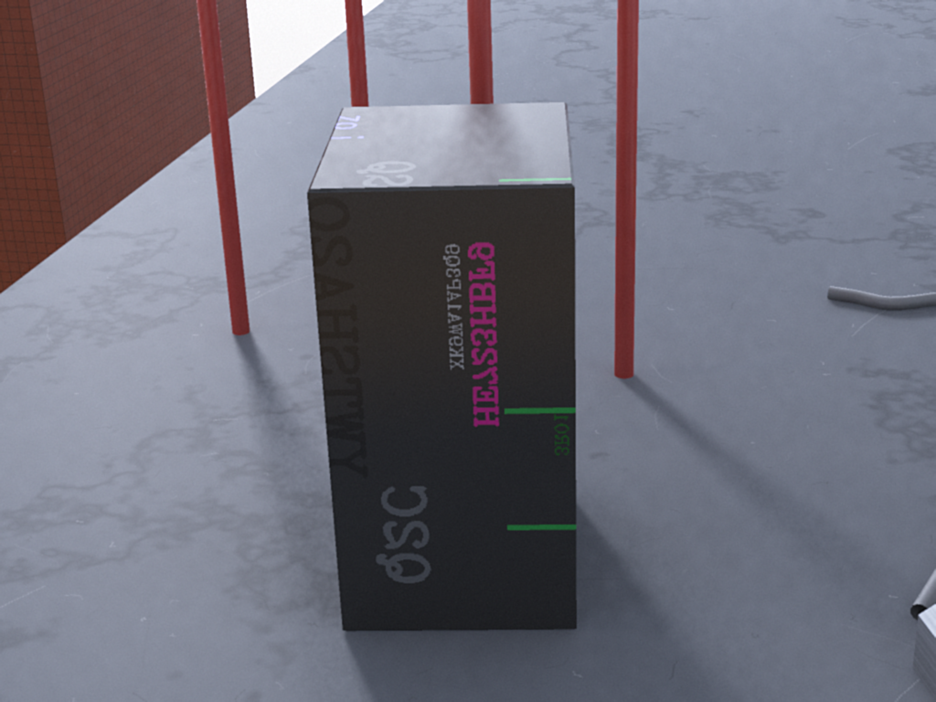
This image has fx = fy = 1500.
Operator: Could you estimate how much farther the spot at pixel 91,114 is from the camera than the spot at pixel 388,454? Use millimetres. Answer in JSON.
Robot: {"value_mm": 1195}
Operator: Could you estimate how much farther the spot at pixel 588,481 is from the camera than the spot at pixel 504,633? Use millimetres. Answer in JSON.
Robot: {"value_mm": 75}
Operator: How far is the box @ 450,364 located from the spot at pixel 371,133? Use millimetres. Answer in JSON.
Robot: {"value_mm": 69}
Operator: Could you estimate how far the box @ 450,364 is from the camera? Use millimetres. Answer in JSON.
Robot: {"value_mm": 376}
